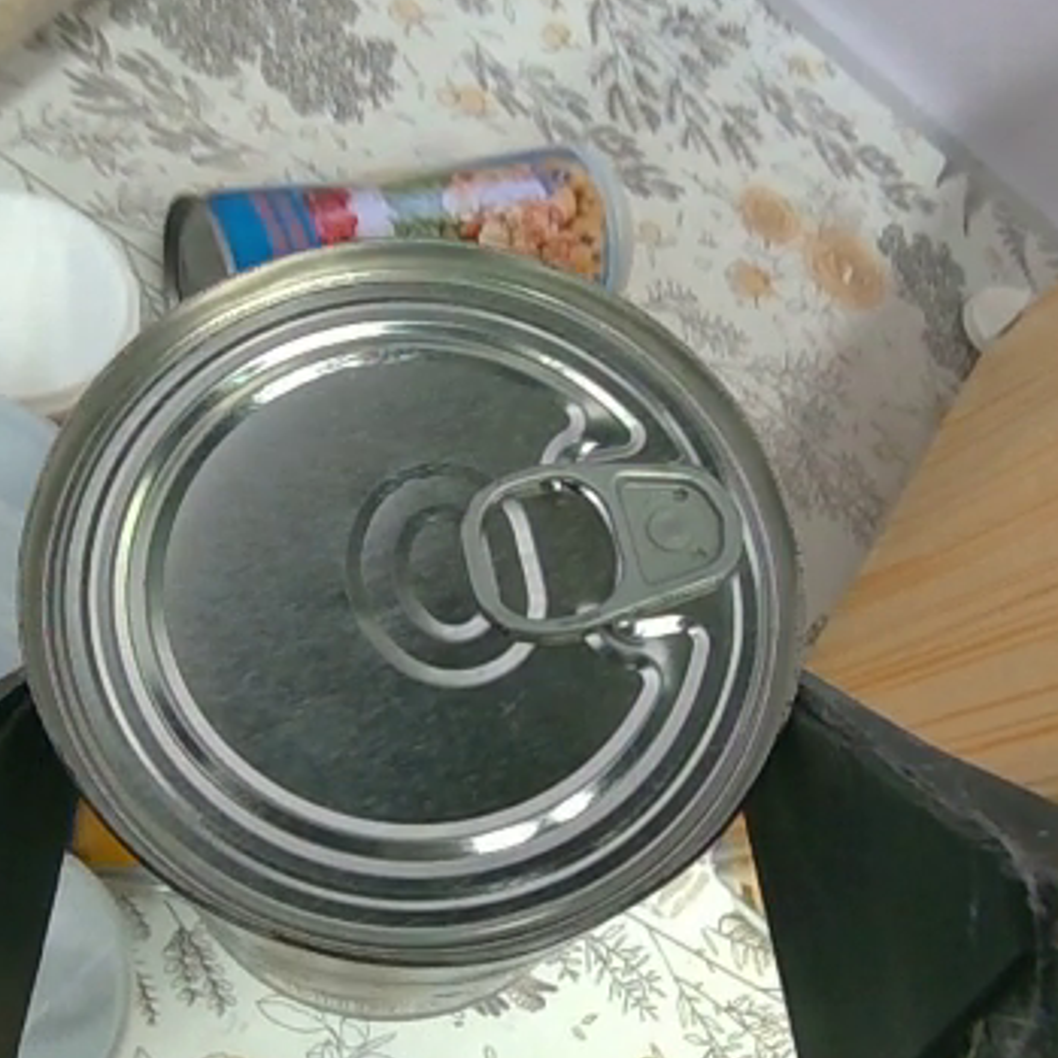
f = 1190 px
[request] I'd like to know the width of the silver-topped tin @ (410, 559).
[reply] 81 millimeters
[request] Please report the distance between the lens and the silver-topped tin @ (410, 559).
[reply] 131 millimeters
